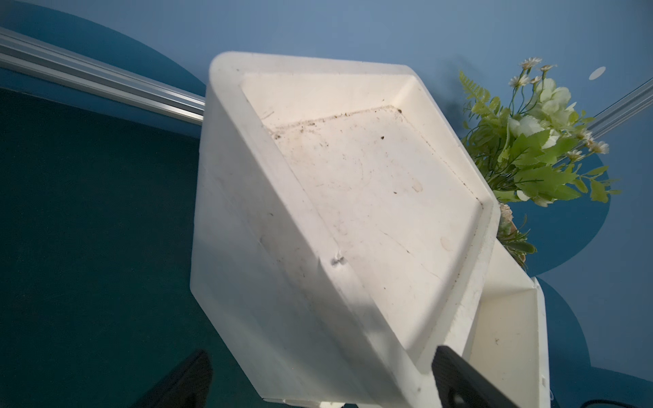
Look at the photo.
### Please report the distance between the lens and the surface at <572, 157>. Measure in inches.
~12.5 inches

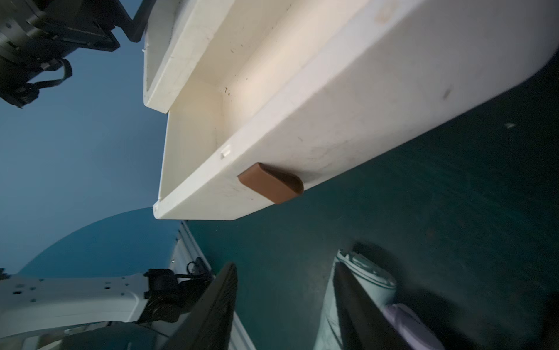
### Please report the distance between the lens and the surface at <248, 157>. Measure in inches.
~4.0 inches

